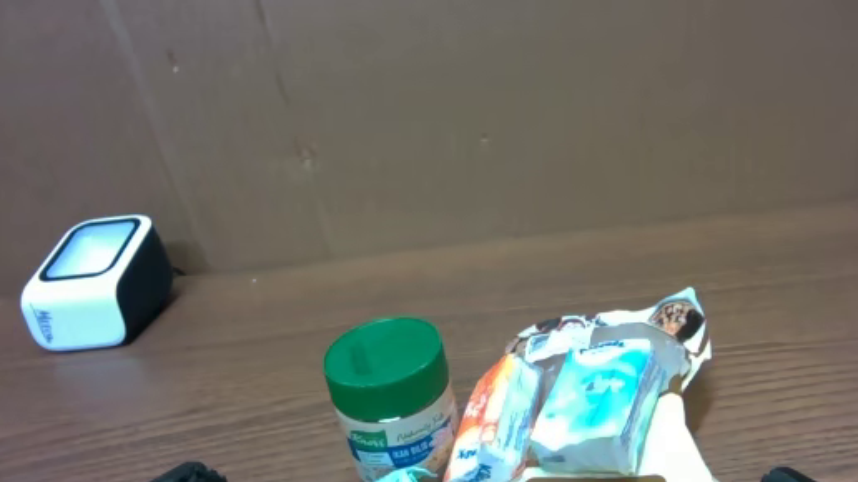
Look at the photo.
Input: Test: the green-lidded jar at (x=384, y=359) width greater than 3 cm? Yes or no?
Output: yes
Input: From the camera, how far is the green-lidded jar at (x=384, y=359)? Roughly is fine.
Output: Close to 29 cm.
